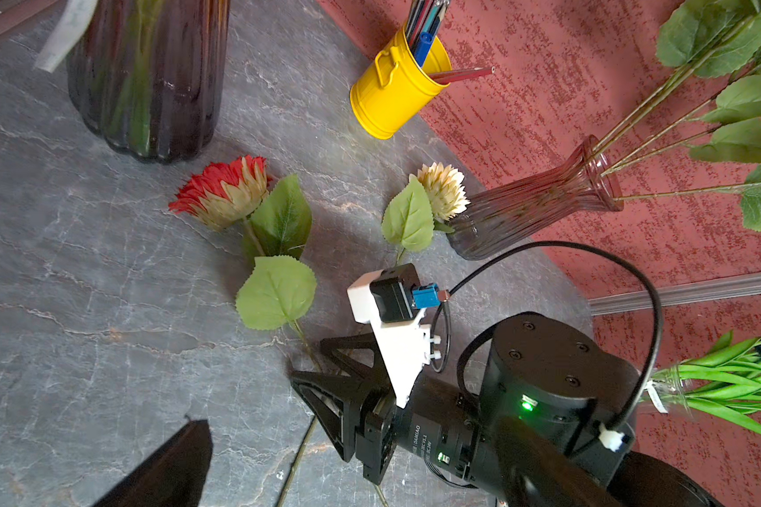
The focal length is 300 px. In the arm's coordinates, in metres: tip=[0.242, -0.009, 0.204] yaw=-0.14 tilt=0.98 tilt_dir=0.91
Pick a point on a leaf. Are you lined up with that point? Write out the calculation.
Leaf: at (275, 296)
Going straight down, the gripper lands at: (209, 397)
Offset right in the image: about 0.030 m
Offset up in the image: about 0.075 m
Image right, in the arm's axes = (cos(yaw), sin(yaw)) = (cos(-0.14), sin(-0.14)) = (0.990, -0.140)
Image up, in the arm's axes = (-sin(yaw), cos(yaw)) = (0.140, 0.990)
Move = offset right * image right + offset up * image up = 0.030 * (0.990, -0.140) + 0.075 * (0.140, 0.990) = (0.040, 0.070) m
New position = tip + move = (0.242, -0.009) + (0.040, 0.070) = (0.282, 0.061) m
Distance to move = sqrt(0.040^2 + 0.070^2) = 0.081 m
Lined up (within 0.02 m)? 0.081 >= 0.02, so no
